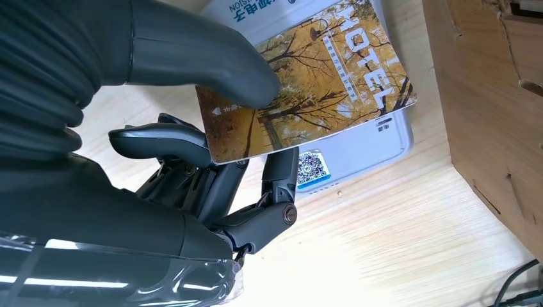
Operator: Estimate the distance that separates the spot at (464, 206) and the spot at (394, 279). (Unit: cm) Roughly is fine. Answer in JSON.
Robot: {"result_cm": 9}
Operator: Estimate the distance that separates the spot at (392, 252) and the spot at (353, 277). (Unit: cm) Roughly is fine. Answer in JSON.
Robot: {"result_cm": 4}
Operator: Estimate the distance that separates the spot at (398, 45) and the spot at (485, 116). (Unit: cm) Roughly is fine. Answer in JSON.
Robot: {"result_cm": 5}
